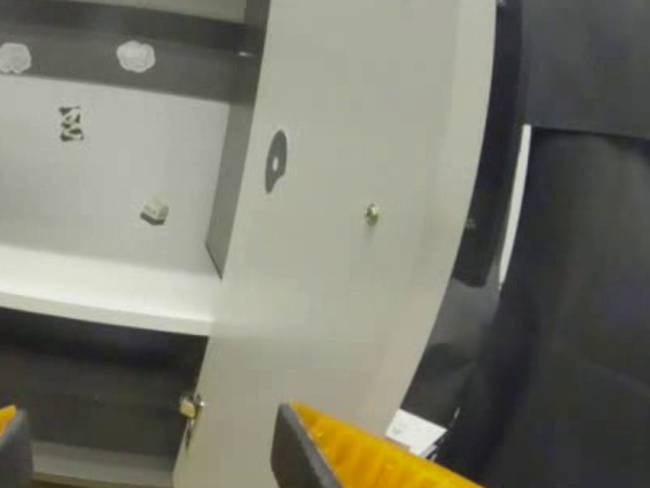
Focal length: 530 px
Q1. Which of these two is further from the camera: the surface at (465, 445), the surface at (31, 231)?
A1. The surface at (465, 445).

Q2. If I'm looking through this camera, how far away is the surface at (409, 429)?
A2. 0.789 meters.

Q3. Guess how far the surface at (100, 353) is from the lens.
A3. 0.592 meters.

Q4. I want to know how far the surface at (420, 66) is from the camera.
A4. 0.162 meters.

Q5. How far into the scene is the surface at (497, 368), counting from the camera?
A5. 1.012 meters.

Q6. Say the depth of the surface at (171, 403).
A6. 0.554 meters.

